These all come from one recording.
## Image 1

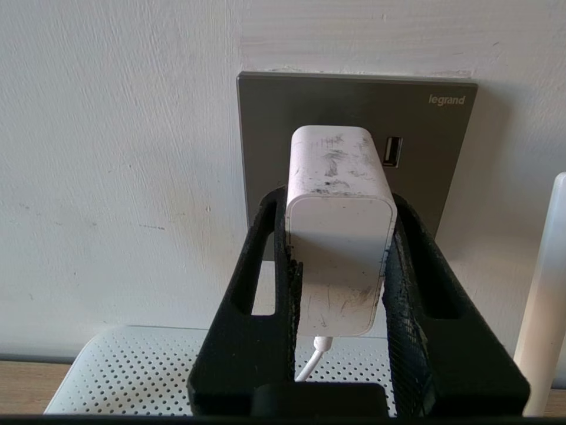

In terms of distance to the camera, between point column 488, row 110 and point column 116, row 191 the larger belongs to point column 116, row 191.
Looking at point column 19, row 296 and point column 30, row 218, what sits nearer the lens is point column 30, row 218.
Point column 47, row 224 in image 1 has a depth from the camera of 0.21 metres.
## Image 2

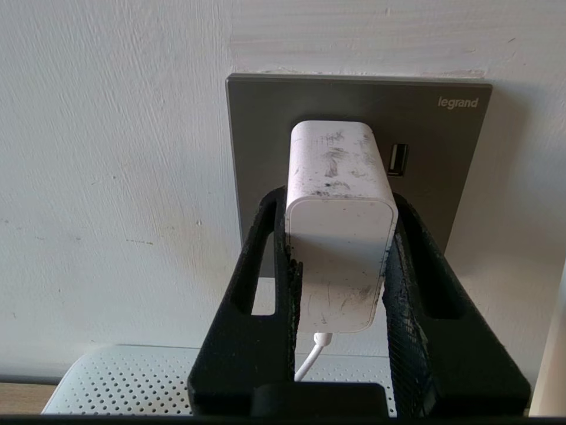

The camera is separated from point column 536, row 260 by 0.17 metres.
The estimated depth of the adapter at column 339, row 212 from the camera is 0.10 metres.
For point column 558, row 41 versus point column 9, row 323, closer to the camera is point column 558, row 41.
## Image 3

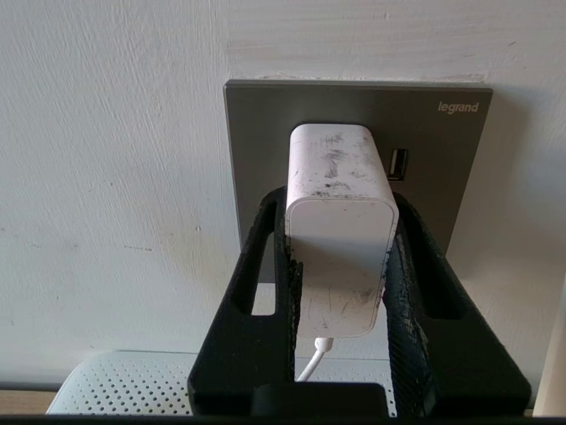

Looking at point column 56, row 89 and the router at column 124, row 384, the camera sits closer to point column 56, row 89.
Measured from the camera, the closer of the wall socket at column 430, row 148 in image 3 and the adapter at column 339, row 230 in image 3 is the adapter.
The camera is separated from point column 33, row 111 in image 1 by 0.17 metres.
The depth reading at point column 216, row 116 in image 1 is 0.17 metres.
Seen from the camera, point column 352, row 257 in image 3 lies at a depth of 0.10 metres.
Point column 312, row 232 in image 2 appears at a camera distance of 0.10 metres.
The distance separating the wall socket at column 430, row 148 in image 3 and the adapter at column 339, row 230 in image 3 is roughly 0.05 metres.
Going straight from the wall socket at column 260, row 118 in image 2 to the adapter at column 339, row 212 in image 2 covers 0.05 metres.
